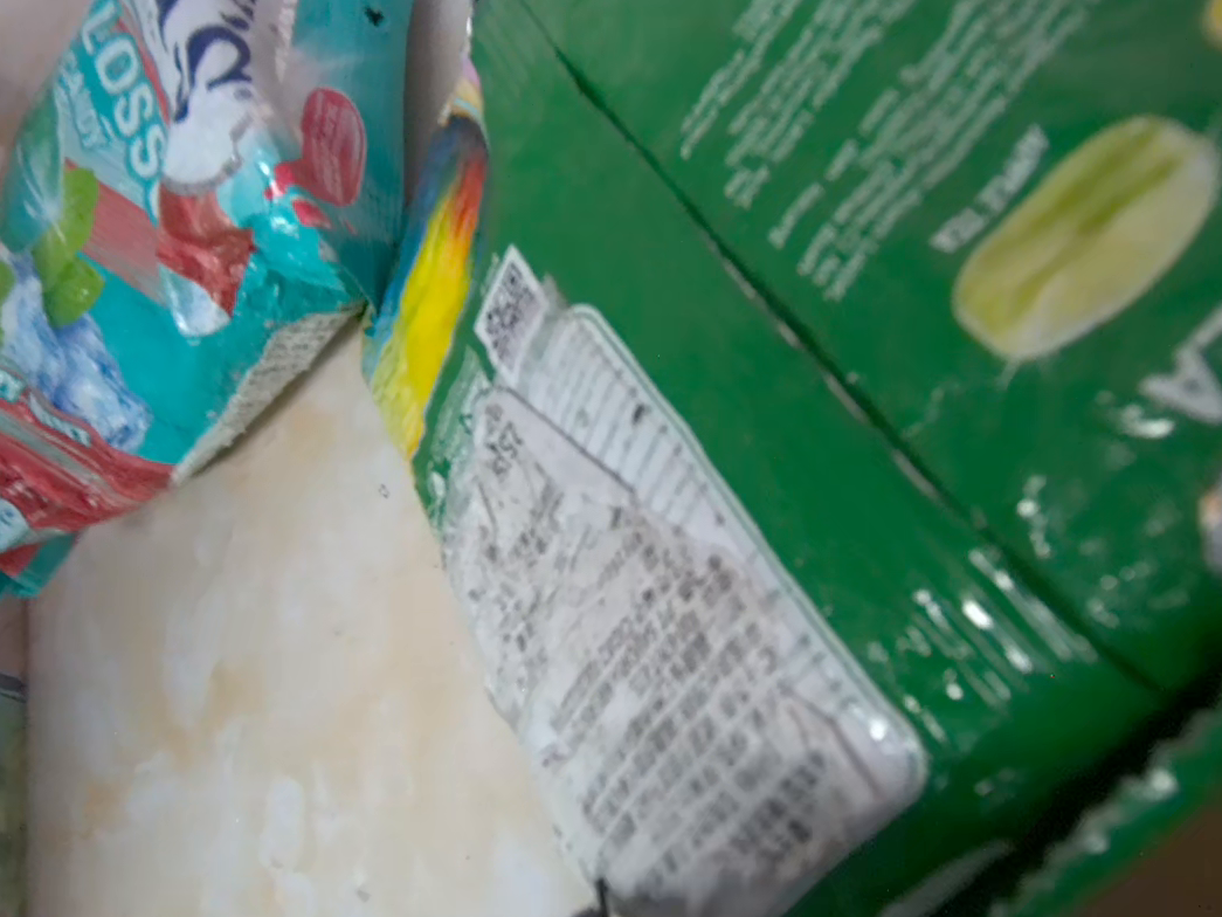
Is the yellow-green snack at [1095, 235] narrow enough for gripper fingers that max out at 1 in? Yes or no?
Yes.
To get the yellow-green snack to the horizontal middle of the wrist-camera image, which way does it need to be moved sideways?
Left.
